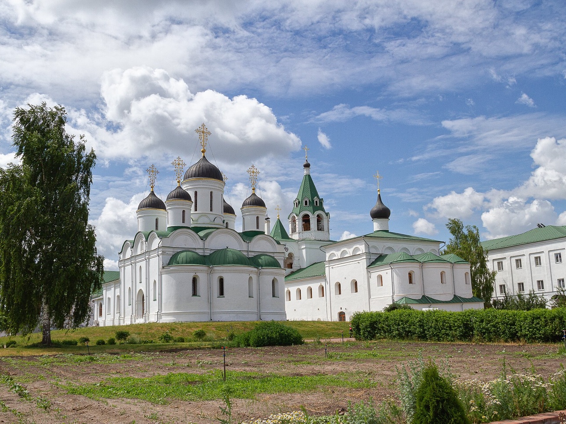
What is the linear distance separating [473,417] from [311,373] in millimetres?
7164

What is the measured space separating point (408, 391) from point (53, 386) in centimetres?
913

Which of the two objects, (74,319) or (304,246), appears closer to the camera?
(74,319)

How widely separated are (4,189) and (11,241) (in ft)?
9.74

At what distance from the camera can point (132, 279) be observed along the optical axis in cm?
4698

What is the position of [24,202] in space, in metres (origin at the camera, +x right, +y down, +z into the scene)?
(-12.18, -0.46, 24.57)

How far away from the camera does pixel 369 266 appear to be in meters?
48.2

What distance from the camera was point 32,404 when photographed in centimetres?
1006

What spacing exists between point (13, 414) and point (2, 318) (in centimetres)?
3977

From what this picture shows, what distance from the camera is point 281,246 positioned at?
4966 cm

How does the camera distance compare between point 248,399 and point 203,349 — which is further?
point 203,349

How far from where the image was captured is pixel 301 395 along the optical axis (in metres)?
10.5

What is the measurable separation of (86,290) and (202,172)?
2417 cm

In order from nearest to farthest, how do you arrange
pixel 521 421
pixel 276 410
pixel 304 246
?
pixel 521 421
pixel 276 410
pixel 304 246

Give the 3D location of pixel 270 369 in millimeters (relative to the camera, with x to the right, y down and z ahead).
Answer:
(-368, 4538, 14973)

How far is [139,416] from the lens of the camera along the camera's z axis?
876 centimetres

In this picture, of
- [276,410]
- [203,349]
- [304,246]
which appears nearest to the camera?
[276,410]

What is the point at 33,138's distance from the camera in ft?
86.3

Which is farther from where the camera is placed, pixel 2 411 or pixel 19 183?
pixel 19 183

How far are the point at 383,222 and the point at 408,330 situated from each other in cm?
2859

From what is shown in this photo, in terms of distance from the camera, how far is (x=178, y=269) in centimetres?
4099

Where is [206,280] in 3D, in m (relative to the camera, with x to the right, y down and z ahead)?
(-6.14, 5.47, 41.75)

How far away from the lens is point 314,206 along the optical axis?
2475 inches
